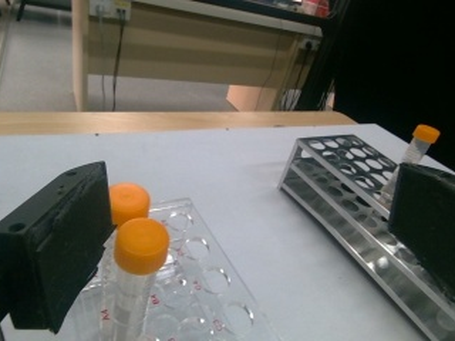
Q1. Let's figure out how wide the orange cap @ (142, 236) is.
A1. Approx. 20 mm.

